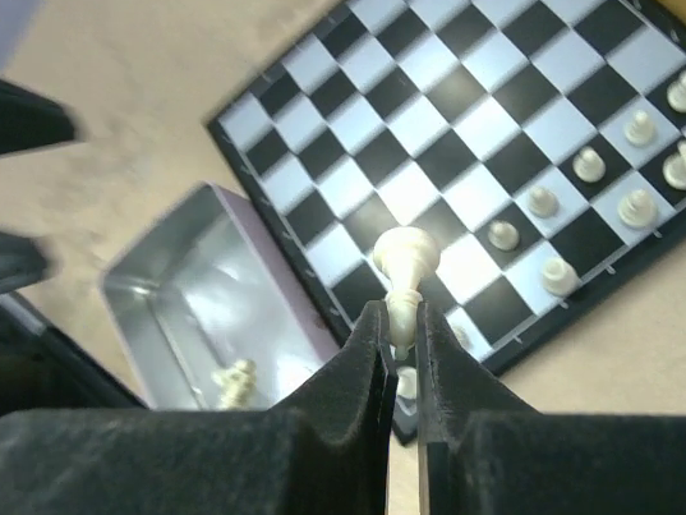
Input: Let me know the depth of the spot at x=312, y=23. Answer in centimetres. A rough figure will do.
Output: 41 centimetres
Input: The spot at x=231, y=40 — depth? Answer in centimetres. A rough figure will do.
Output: 47 centimetres
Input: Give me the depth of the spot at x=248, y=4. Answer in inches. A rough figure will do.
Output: 18 inches
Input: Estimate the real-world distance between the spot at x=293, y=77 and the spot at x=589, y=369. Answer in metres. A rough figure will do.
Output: 0.28 metres
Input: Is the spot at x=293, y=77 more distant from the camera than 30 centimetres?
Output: yep
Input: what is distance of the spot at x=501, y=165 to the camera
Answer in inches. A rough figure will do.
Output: 13 inches
